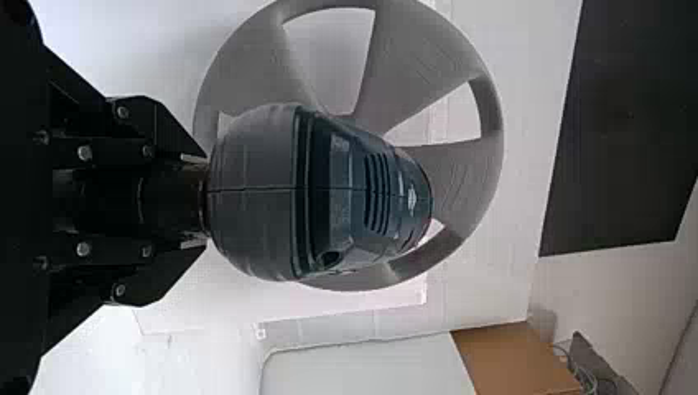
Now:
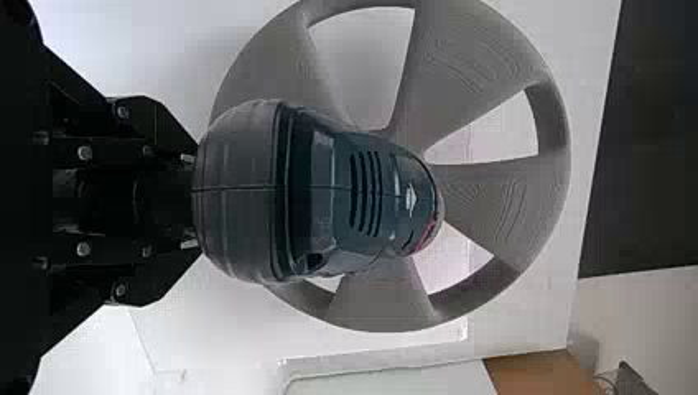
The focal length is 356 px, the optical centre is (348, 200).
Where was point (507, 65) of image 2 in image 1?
[451, 62]
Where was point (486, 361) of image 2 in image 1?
[454, 333]
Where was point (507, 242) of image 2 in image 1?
[455, 214]
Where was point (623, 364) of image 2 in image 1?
[576, 334]
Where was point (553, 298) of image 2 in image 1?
[516, 274]
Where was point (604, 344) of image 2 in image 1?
[561, 317]
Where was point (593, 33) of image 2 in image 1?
[556, 26]
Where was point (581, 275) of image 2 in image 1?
[542, 254]
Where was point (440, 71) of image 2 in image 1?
[395, 66]
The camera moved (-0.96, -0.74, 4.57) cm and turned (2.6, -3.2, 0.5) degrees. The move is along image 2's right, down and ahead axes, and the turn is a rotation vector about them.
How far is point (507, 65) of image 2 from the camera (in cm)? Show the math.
Match in image 1: (451, 62)
Lens distortion: small
Corrected for the turn = (451, 62) rotated by (-2.6, 3.2, -0.5) degrees = (470, 77)
Shift in x = 470 − 507 = -37 px
Pixels from centre = 470 − 348 = 122 px
Depth = (focal length × move right − pixels from centre × move ahead) / shift = (356 × (-0.96) − 122 × 4.57) / (-37) = (-341.76 − 557.54) / (-37) = -899.3 / (-37) = 24.3 cm
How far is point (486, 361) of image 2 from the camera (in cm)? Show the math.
Match in image 1: (454, 333)
Lens distortion: small
Corrected for the turn = (454, 333) rotated by (-2.6, 3.2, -0.5) degrees = (480, 353)
Shift in y = 353 − 361 = -8 px, too small to triangulate
Depth by eye ≈ 122.3 cm
